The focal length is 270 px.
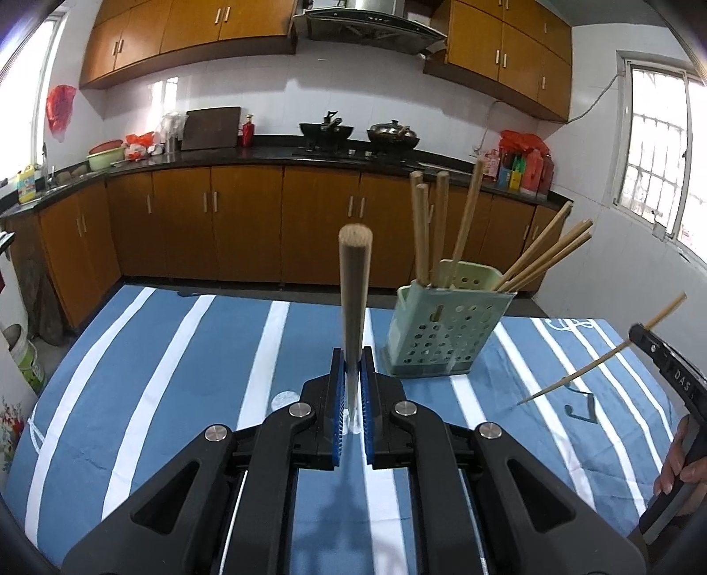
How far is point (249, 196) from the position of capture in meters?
1.262

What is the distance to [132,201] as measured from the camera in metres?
1.129

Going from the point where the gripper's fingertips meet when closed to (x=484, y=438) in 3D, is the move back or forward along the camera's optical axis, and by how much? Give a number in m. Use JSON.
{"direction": "back", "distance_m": 0.072}

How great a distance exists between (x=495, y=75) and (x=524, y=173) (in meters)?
0.762

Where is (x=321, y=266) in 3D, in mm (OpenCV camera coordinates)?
(-177, -116, 1539)

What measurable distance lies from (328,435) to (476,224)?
1.665 m

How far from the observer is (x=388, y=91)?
1.513m

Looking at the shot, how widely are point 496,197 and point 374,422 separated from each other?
1690mm

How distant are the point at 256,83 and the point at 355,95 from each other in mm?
685

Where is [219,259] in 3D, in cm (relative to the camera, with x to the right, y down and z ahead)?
(-76.3, -15.7, 142.9)

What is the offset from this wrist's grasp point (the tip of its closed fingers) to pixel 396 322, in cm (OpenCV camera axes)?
(5.4, 0.8, 19.7)

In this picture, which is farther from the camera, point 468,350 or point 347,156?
point 347,156

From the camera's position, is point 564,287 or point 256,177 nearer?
point 256,177

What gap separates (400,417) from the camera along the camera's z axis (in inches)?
2.78

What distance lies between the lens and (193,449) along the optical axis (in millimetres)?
52

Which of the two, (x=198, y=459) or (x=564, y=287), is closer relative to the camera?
(x=198, y=459)

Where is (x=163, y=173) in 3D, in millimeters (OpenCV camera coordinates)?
(-1002, -605, 1099)

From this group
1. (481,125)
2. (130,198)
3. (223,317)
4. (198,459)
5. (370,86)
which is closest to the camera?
(198,459)

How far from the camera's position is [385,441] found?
65mm

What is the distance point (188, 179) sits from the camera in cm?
114.9

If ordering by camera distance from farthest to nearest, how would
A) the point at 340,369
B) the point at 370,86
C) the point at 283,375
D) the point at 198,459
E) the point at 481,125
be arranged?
the point at 481,125 > the point at 370,86 > the point at 283,375 > the point at 340,369 > the point at 198,459

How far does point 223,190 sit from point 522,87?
2.002 meters

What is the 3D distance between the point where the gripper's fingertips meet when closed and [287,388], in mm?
208

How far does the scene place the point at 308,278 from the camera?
157.0 centimetres

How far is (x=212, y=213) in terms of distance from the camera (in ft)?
4.183

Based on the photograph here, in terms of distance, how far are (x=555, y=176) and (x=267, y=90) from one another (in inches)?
87.69

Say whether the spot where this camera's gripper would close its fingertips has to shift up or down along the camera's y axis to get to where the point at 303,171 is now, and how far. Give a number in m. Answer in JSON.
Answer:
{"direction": "up", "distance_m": 0.601}
